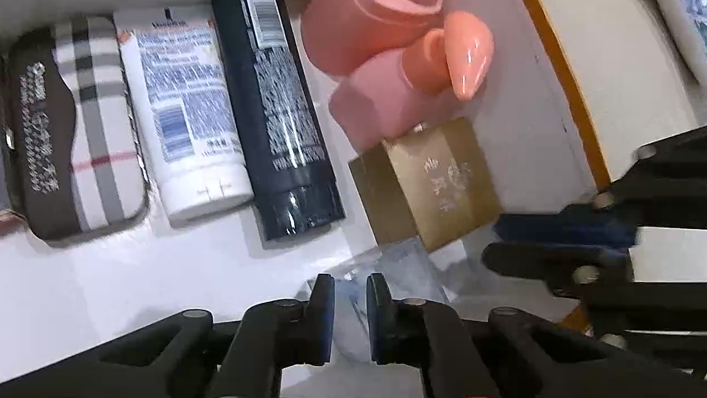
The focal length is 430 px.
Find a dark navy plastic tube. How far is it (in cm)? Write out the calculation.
Location: (276, 112)
Endpoints: (233, 116), (310, 96)
Apparent span = √((310 − 233)² + (116 − 96)²) = 80 px
Actual span ≈ 3.8 cm
Depth = focal length × actual span / apparent span = 430 × 3.8 / 80 = 20.4 cm
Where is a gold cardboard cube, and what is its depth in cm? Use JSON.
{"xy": [428, 180], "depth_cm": 20.2}
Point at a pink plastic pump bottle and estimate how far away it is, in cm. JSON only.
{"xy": [389, 95], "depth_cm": 19.5}
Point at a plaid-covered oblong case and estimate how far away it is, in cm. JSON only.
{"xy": [73, 124], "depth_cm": 15.3}
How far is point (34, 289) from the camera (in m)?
0.148
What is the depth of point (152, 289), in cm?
17.4
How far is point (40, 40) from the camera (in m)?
0.152
